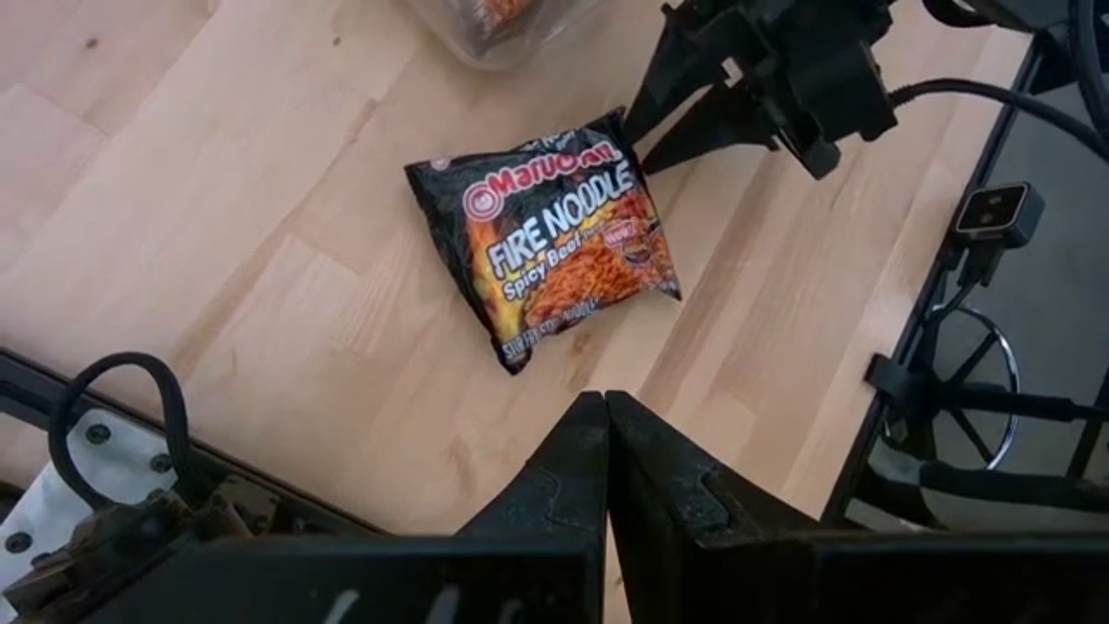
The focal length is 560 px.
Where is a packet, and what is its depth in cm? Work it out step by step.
Pixel: (553, 234)
Edge pixels: (451, 273), (654, 203)
Size in pixels = √((654 - 451)² + (273 - 203)²) = 215 px
Real size ≈ 13.1 cm
Depth = focal length · real size / size in pixels = 560 · 13.1 / 215 = 34.1 cm
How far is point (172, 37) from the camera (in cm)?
29.0
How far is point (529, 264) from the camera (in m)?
0.32
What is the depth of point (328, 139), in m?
0.32
